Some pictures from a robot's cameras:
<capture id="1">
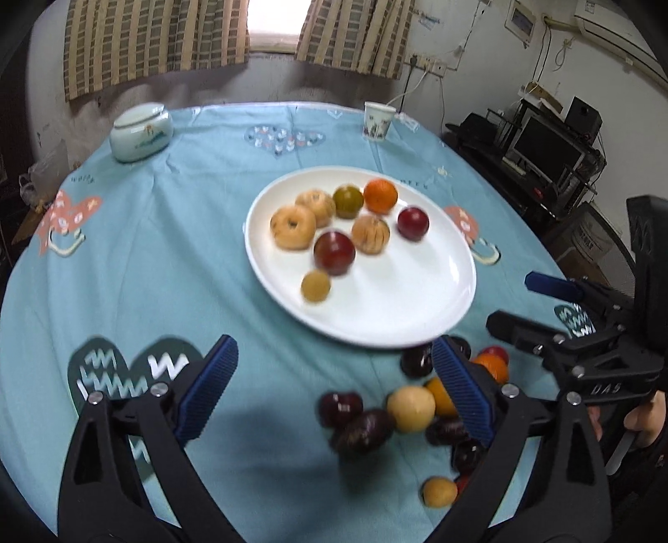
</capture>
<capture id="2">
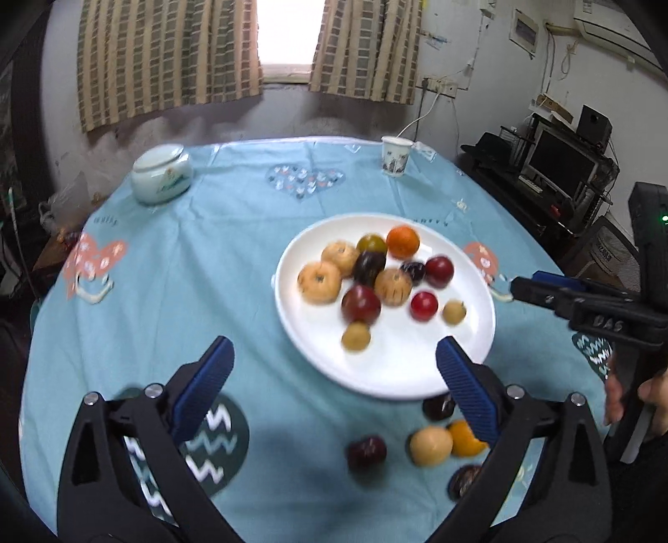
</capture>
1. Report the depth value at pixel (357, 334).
0.228 m.
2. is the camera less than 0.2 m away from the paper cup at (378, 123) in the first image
No.
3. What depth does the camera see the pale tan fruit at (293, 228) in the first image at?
0.247 m.
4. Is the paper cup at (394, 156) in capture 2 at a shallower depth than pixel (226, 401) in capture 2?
No.
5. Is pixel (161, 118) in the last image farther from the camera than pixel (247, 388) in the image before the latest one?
Yes.
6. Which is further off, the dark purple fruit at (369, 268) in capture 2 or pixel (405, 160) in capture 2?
Pixel (405, 160) in capture 2.
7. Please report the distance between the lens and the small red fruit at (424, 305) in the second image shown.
0.262 m.
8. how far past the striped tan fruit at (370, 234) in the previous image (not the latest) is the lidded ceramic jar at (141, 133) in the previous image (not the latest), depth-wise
0.048 m.
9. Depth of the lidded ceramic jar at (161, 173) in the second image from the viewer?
0.359 m.
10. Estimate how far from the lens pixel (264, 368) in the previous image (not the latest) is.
0.185 m.
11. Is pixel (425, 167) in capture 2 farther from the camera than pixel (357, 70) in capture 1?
No.
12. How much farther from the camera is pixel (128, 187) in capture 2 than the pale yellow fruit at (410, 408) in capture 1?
0.263 m.
